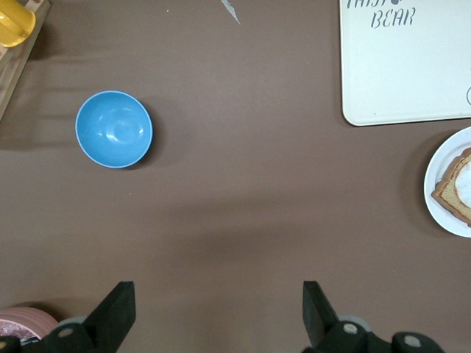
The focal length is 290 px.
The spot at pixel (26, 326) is 8 cm above the table.
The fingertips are 40 cm off the table.
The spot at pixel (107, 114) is 2 cm above the table.
